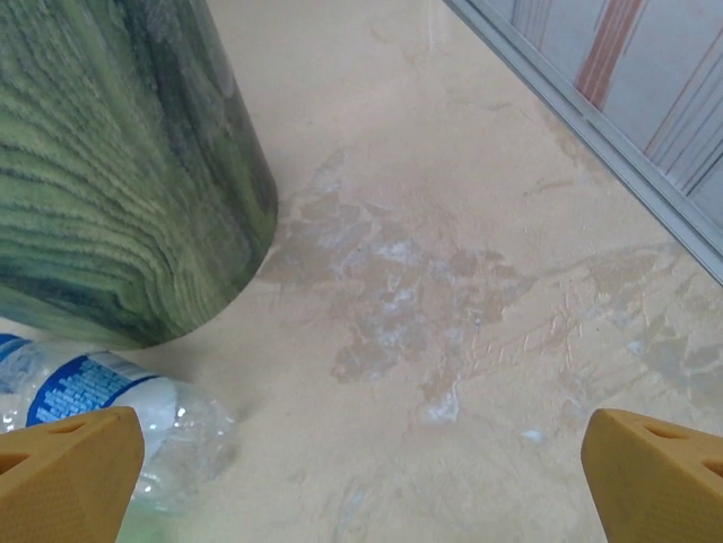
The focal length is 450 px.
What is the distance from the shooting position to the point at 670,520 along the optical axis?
0.226 feet

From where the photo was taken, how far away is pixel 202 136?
0.659ft

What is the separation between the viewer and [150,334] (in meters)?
0.265

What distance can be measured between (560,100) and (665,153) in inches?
3.73

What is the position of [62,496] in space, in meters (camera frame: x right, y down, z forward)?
(-0.048, 0.037, 0.072)

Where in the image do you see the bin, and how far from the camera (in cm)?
(125,170), 17.1 cm

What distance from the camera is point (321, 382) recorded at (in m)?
0.257

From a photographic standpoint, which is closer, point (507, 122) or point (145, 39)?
point (145, 39)

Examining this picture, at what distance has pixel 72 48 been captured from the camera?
13.4cm

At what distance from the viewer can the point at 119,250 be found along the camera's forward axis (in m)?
0.195

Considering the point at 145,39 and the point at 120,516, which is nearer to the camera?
the point at 120,516

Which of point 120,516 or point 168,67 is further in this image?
point 168,67

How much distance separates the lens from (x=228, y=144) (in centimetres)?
22.5

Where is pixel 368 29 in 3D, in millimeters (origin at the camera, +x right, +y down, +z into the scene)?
(9, -214, 397)

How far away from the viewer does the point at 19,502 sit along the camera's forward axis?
0.064 metres

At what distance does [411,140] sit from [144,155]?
206 mm

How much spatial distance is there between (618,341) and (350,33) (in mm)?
331

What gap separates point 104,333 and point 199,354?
0.178 feet
